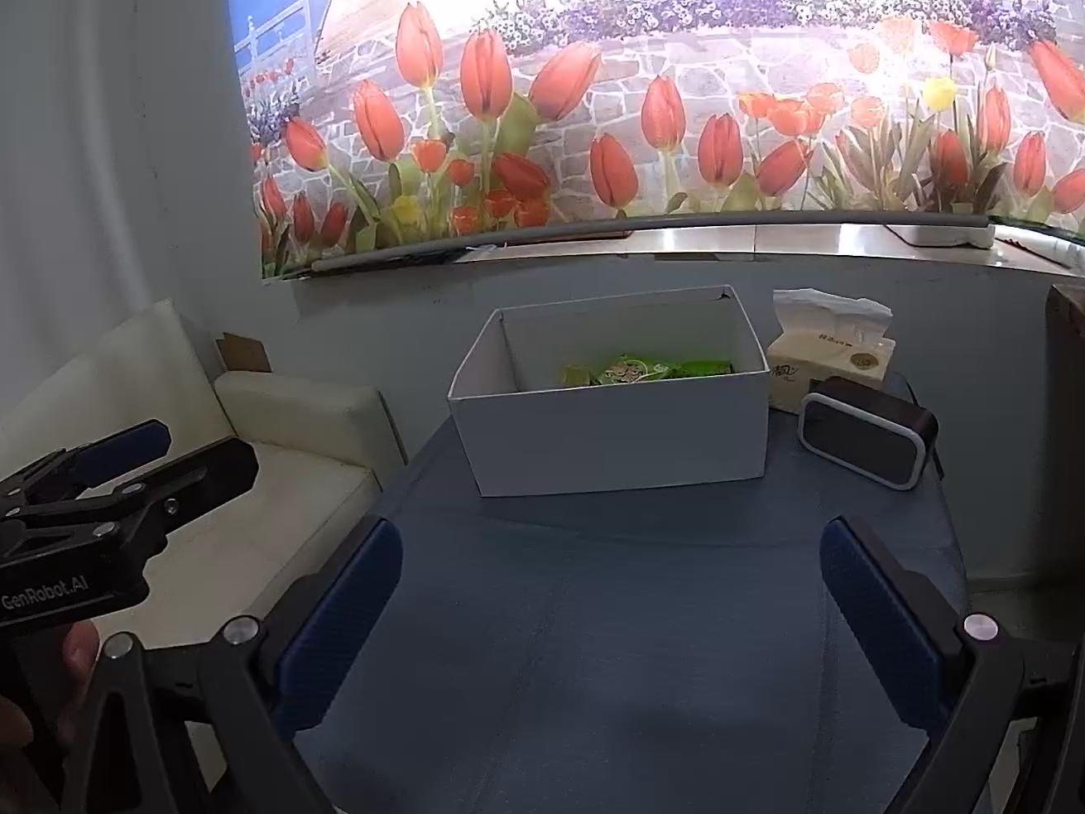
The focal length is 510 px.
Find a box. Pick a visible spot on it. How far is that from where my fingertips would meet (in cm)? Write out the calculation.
Where the fingertips would meet: at (610, 513), depth ~ 12.9 cm
Box: at (534, 438), depth ~ 45.0 cm
Forward = object depth - fingertip depth = 45.0 - 12.9 = 32.1 cm
Right of the fingertips ~ -6.5 cm
Down from the fingertips ~ 2.2 cm
Straight-line distance = sqrt(forward**2 + right**2 + down**2) = sqrt(32.1**2 + (-6.5)**2 + 2.2**2) = 32.8 cm
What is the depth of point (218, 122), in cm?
78.2
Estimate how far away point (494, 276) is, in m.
0.792
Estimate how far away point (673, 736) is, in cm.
26.5
